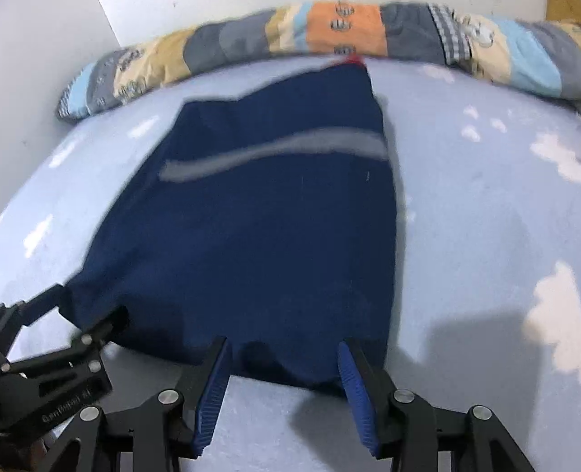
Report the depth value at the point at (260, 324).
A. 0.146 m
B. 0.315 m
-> A. 0.146 m
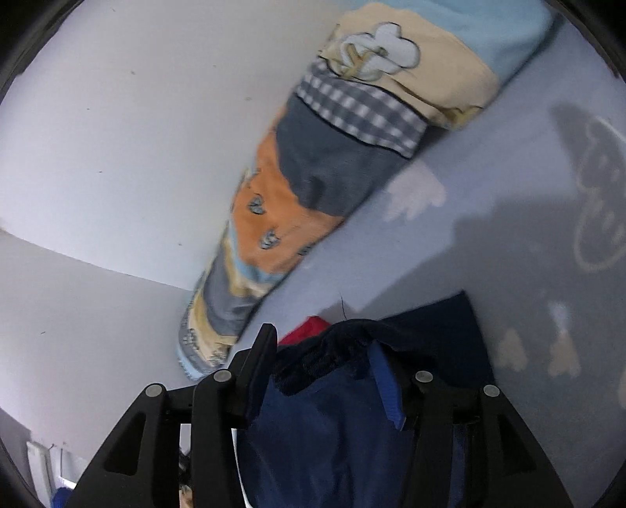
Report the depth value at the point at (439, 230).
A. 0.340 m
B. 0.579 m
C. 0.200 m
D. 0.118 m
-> C. 0.200 m
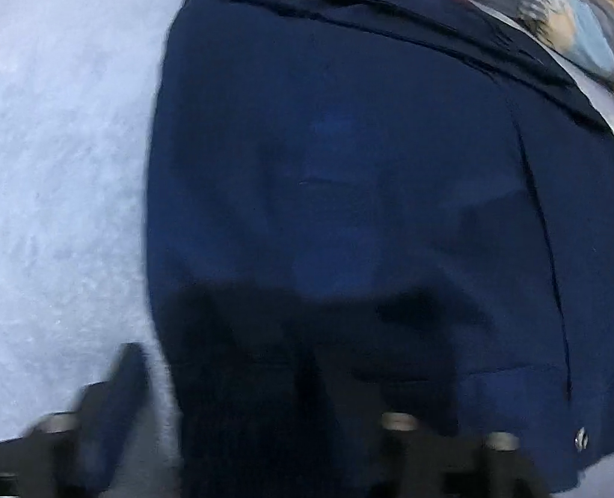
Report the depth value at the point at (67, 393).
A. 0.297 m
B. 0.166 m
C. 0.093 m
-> C. 0.093 m
